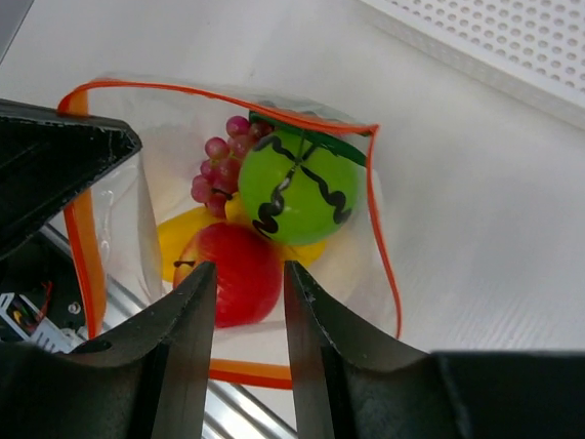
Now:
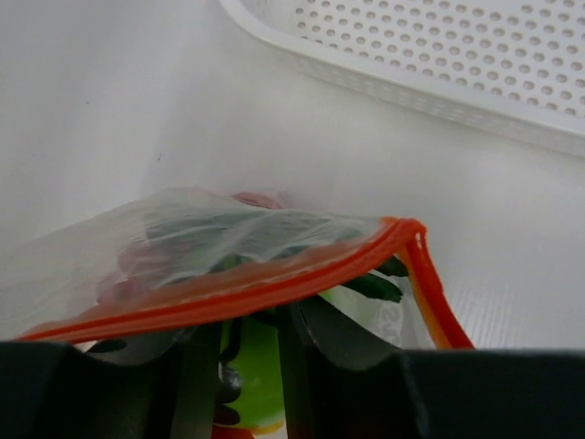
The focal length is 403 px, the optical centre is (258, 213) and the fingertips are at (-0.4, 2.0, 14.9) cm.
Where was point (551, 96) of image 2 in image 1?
[572, 76]
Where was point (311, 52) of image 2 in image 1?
[387, 10]
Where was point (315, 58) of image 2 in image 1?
[389, 15]
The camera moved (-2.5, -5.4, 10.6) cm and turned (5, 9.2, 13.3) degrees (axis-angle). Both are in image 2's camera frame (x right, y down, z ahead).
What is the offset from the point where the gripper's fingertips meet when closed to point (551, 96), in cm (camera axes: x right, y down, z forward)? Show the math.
Same point in image 1: (572, 76)
Lens distortion: small
With the camera's turn undone = (572, 76) rotated by (-5, -9.2, -13.3) degrees = (442, 72)
Disparity in x = 442 − 551 = -109 px
Pixels from centre = 442 − 258 = 184 px
Depth = (focal length × move right − pixels from centre × move ahead) ÷ disparity = (403 × (-2.5) − 184 × 10.6) ÷ (-109) = (-1007.5 − 1950.4) ÷ (-109) = -2957.9 ÷ (-109) = 27.1 cm
Right of the camera ≈ 20.0 cm
Down from the camera ≈ -8.0 cm
Offset = (right, down, depth) − fingertips = (20.0, -8.0, 27.1) − (-0.4, 2.0, 14.9) = (20.4, -10.0, 12.2) cm
Between the fingers? no
